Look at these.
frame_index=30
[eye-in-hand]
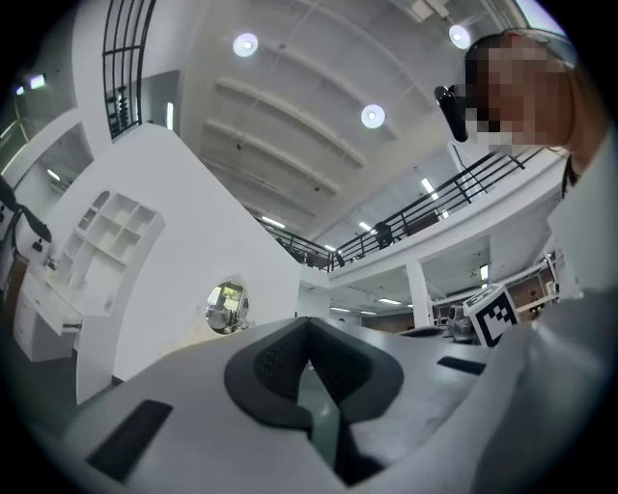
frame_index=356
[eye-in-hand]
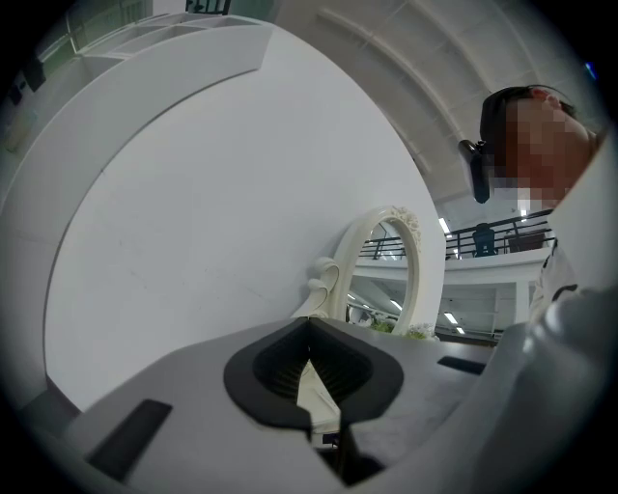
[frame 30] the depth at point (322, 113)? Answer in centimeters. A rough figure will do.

around 345 cm

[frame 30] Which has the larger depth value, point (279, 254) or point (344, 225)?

point (344, 225)

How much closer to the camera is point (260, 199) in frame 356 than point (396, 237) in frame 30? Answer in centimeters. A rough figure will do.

285 cm

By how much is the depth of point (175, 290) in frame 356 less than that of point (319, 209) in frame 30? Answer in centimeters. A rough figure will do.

602 cm

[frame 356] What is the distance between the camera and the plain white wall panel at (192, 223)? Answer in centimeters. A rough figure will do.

around 30 cm

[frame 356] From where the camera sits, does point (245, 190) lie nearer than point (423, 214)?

yes

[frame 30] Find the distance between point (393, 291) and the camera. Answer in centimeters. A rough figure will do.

around 445 cm

